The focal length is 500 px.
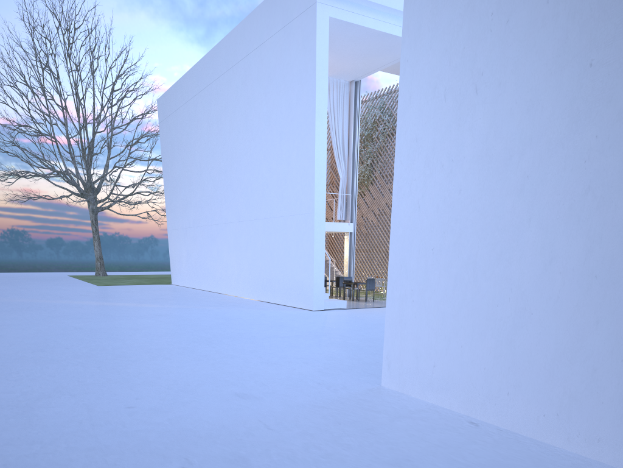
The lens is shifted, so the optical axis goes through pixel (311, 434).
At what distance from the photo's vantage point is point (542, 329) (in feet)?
7.45

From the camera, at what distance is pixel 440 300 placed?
9.11 ft

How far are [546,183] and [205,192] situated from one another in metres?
9.95

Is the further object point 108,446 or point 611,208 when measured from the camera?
point 108,446

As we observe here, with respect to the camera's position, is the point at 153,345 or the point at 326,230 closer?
the point at 153,345

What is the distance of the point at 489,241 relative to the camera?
2.44m

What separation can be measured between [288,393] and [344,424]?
68cm

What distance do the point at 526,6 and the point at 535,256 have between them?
1.00 meters

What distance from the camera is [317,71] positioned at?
666 centimetres

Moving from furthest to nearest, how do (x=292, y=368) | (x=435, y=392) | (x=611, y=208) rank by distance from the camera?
(x=292, y=368), (x=435, y=392), (x=611, y=208)

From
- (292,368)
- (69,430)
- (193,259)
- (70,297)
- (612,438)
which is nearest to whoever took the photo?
(612,438)

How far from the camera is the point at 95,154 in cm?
1558

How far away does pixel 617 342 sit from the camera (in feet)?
6.57

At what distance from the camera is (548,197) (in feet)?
7.04

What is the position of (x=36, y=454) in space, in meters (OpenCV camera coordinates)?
(-1.19, 0.08, 2.16)

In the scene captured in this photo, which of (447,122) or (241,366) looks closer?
(447,122)

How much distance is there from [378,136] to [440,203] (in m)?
9.87

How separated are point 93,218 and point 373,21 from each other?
13825mm

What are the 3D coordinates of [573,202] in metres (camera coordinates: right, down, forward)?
(1.08, -0.96, 2.06)

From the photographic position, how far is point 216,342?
16.2ft

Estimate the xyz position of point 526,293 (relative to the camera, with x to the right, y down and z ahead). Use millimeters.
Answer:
(993, -656, 2312)

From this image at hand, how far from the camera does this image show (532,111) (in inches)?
84.4

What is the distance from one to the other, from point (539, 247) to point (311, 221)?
5.71 meters
